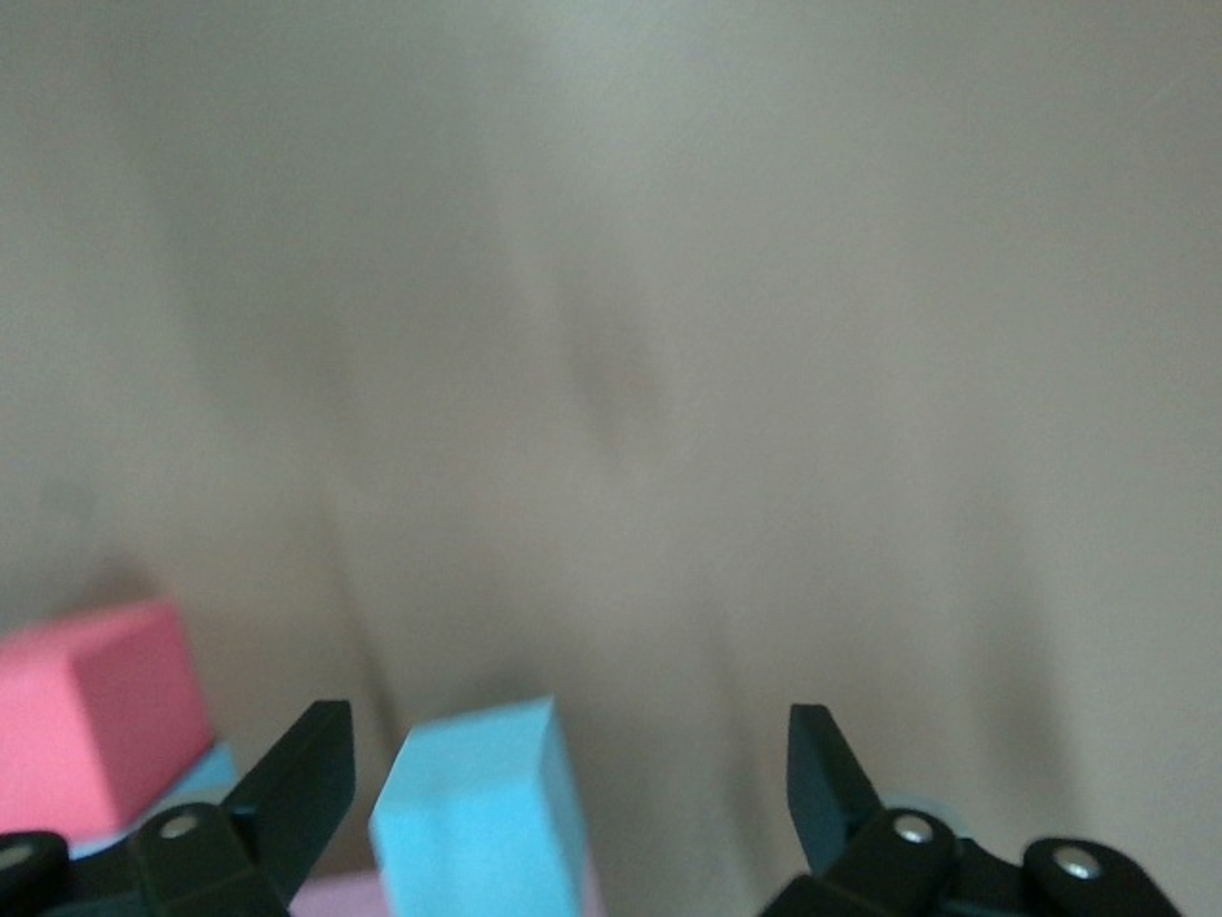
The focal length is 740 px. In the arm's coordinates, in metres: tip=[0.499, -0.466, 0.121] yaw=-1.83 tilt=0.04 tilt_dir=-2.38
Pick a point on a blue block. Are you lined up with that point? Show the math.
Blue block: pixel (478, 830)
Where the gripper would land: (580, 589)
Error right in the picture ~ -0.031 m
Error up in the picture ~ -0.054 m
Picture right, in the arm's axes = (cos(yaw), sin(yaw)) = (cos(-1.83), sin(-1.83)) = (-0.256, -0.967)
Picture up, in the arm's axes = (-sin(yaw), cos(yaw)) = (0.967, -0.256)
Move = error right * picture right + error up * picture up = -0.031 * (-0.256, -0.967) + (-0.054) * (0.967, -0.256) = (-0.044, 0.044) m
Goal = tip + move = (0.499, -0.466) + (-0.044, 0.044) = (0.455, -0.422) m
Length of the move = sqrt((-0.044)**2 + 0.044**2) = 0.062 m
Lined up (within 0.02 m)? 0.062 >= 0.02, so no
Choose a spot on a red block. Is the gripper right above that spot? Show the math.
Red block: pixel (104, 717)
Where the gripper would land: (580, 589)
Error right in the picture ~ -0.157 m
Error up in the picture ~ -0.025 m
Picture right, in the arm's axes = (cos(yaw), sin(yaw)) = (cos(-1.83), sin(-1.83)) = (-0.256, -0.967)
Picture up, in the arm's axes = (-sin(yaw), cos(yaw)) = (0.967, -0.256)
Move = error right * picture right + error up * picture up = -0.157 * (-0.256, -0.967) + (-0.025) * (0.967, -0.256) = (0.016, 0.158) m
Goal = tip + move = (0.499, -0.466) + (0.016, 0.158) = (0.515, -0.308) m
Length of the move = sqrt(0.016**2 + 0.158**2) = 0.159 m
Lined up (within 0.02 m)? 0.159 >= 0.02, so no
